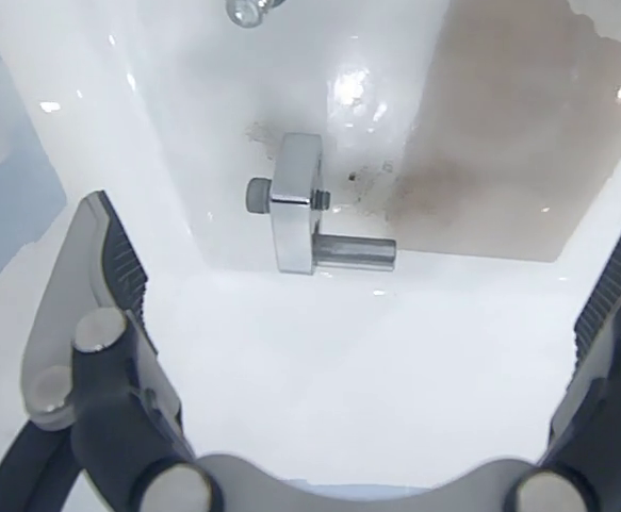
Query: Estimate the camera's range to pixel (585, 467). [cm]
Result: It's 6.7 cm away.
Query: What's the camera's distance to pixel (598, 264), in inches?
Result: About 7.1 in.
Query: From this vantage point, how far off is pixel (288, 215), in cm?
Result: The depth is 12.7 cm.
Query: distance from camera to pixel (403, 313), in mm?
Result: Around 213 mm.
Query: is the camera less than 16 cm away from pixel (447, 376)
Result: No
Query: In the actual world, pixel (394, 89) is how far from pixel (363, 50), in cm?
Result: About 1.4 cm.
